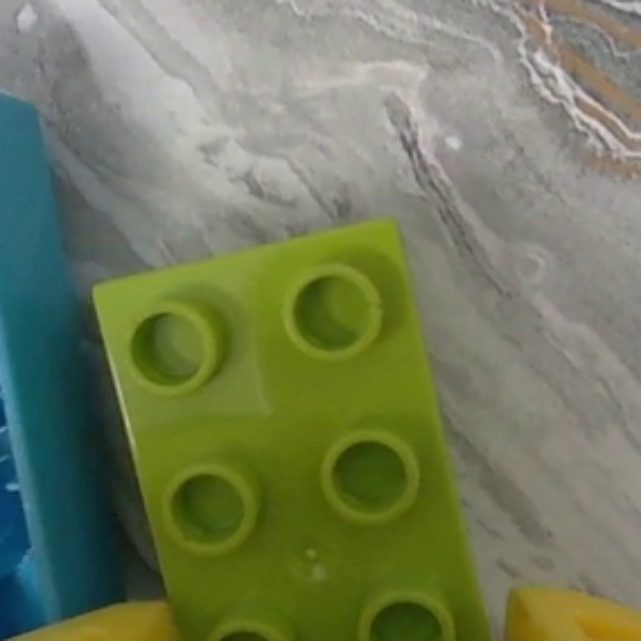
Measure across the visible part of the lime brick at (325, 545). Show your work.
Actual size: about 3.0 cm
Opposite edges: (168, 581), (458, 515)
Apparent size = sqrt((458 - 168)^2 + (581 - 515)^2) = 297 px
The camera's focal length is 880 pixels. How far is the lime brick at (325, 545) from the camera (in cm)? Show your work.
Distance from the camera = focal length * actual size / apparent size = 880 * 3.0 / 297 = 8.9 cm
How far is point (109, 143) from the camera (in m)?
0.106
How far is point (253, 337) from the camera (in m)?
0.086
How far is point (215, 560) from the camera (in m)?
0.088
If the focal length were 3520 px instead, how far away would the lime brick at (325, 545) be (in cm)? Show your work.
Distance from the camera = focal length * actual size / apparent size = 3520 * 3.0 / 297 = 35.6 cm
